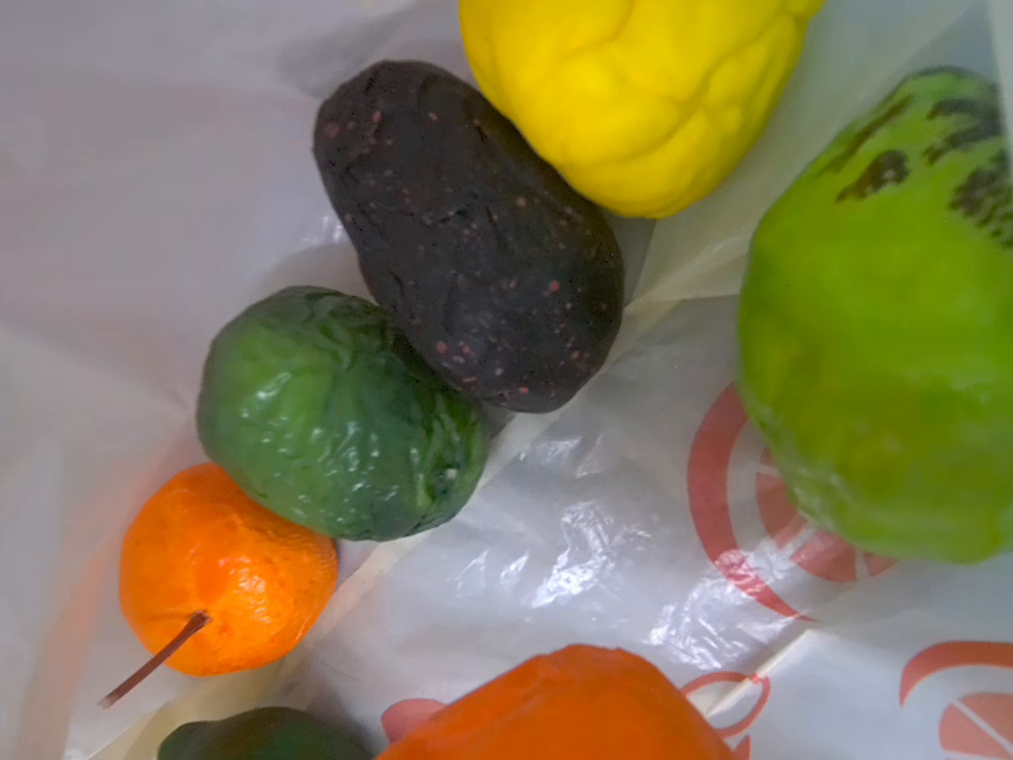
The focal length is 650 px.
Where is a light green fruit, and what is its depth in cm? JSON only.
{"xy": [908, 351], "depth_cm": 10.0}
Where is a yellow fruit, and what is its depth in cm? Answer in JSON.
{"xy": [647, 42], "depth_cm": 11.6}
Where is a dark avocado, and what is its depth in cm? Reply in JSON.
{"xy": [466, 233], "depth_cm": 13.0}
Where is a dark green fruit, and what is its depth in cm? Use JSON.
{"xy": [334, 412], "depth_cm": 15.0}
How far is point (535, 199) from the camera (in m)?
0.129
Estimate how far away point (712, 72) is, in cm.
11.9
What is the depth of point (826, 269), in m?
0.109
